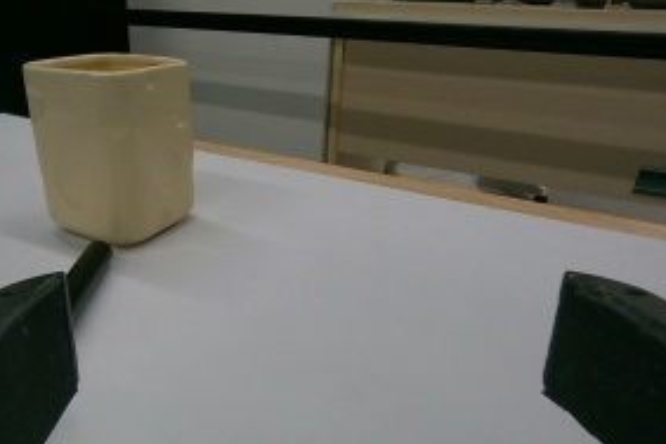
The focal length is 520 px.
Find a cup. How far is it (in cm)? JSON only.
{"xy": [109, 100], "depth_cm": 28.6}
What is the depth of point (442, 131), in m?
1.414
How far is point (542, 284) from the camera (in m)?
0.301
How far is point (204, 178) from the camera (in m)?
0.458
